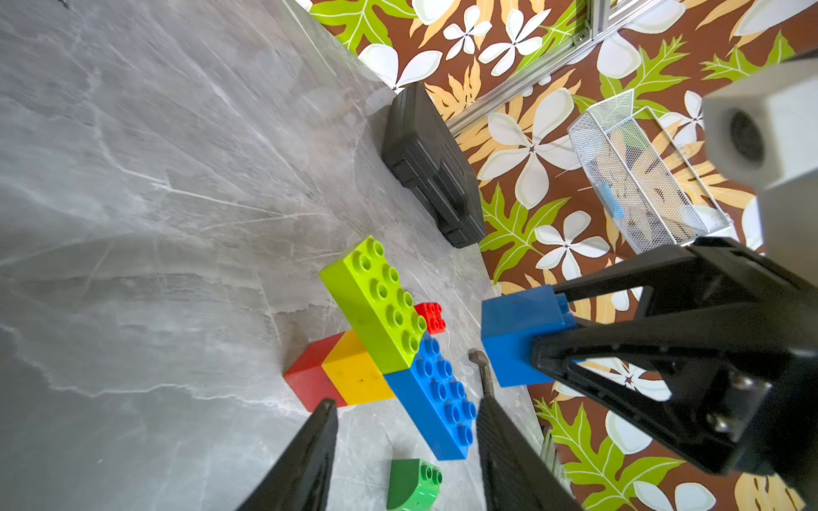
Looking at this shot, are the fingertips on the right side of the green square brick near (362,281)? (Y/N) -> Y
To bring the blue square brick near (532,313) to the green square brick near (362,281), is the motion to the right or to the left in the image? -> left
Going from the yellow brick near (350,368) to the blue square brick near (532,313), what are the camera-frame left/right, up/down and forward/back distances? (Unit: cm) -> right: 9.3 centimetres, up: 3.4 centimetres, back: 2.4 centimetres
